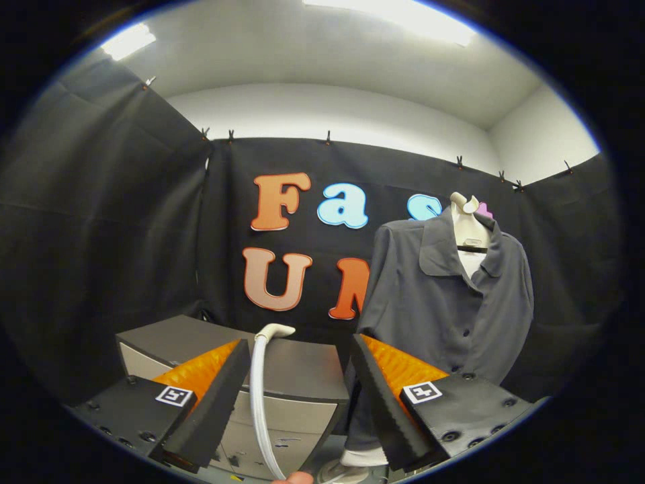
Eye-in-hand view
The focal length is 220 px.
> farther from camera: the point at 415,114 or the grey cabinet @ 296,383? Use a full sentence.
Seen from the camera, of the point at 415,114 and the grey cabinet @ 296,383 the further one is the point at 415,114.
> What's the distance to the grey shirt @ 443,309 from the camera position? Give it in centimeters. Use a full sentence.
From the lens, the grey shirt @ 443,309 is about 36.8 centimetres away.
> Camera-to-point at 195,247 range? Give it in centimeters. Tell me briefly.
The camera depth at the point at 195,247 is 103.2 centimetres.
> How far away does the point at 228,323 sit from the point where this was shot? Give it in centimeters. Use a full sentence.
Along the camera's viewing axis, the point at 228,323 is 105.3 centimetres out.
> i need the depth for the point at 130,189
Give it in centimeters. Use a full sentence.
Seen from the camera, the point at 130,189 lies at a depth of 55.2 centimetres.
